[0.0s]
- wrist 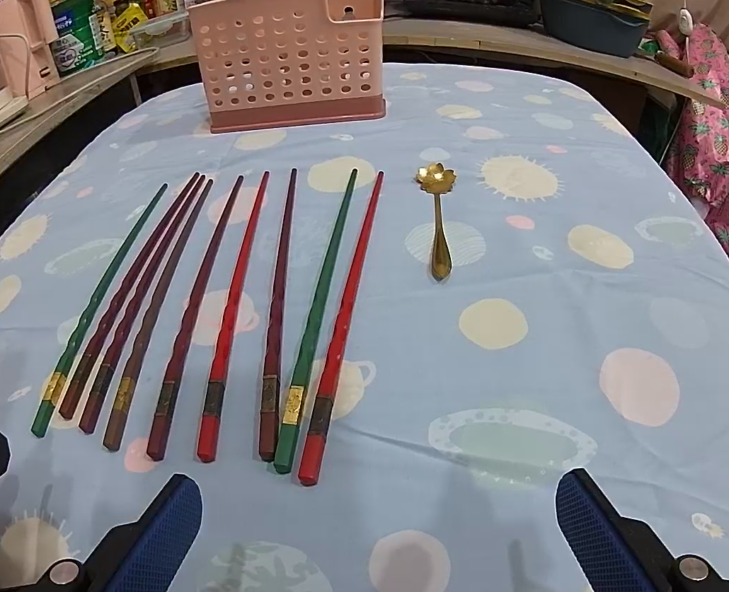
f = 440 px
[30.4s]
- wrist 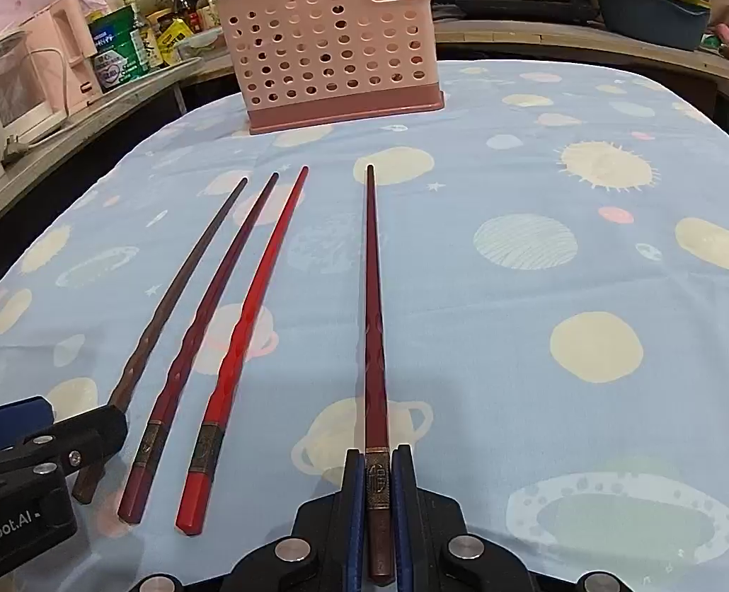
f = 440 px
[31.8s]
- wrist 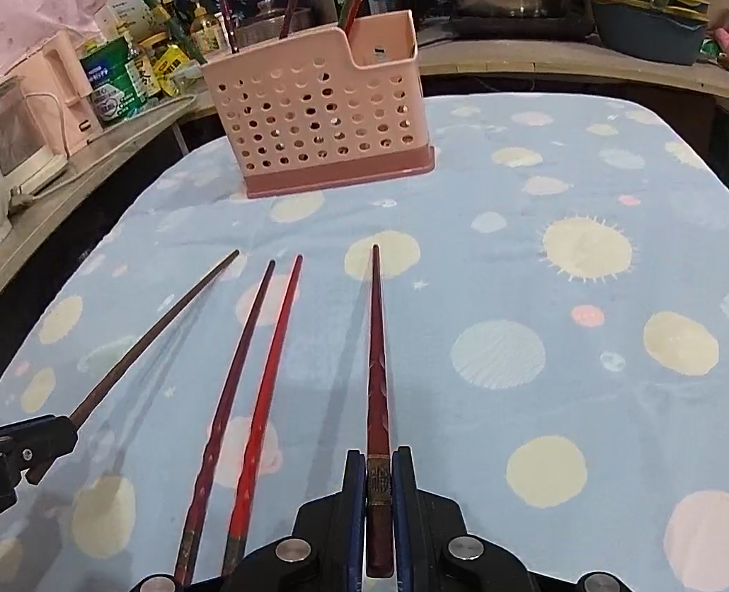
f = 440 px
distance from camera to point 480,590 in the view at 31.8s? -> 2 inches
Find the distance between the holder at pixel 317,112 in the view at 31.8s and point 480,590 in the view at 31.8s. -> 14 inches
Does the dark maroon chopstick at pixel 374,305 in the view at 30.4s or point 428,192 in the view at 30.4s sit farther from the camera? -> point 428,192 in the view at 30.4s
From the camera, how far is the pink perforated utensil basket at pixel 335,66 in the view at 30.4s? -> 14 inches
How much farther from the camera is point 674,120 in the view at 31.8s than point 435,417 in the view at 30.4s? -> 19 inches
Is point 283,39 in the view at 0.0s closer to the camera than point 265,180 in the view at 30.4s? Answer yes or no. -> no
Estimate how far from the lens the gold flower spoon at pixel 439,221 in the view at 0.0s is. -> 11 inches
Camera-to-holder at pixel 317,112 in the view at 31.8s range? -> 14 inches
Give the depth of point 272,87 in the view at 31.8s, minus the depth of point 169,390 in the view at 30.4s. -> 7 inches
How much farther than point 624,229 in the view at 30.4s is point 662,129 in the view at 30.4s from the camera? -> 4 inches
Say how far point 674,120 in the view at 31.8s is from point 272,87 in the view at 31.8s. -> 28 inches
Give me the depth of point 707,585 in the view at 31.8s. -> 4 inches
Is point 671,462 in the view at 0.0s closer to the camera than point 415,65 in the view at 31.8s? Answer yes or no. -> yes
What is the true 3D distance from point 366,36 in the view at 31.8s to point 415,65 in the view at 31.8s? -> 3 inches
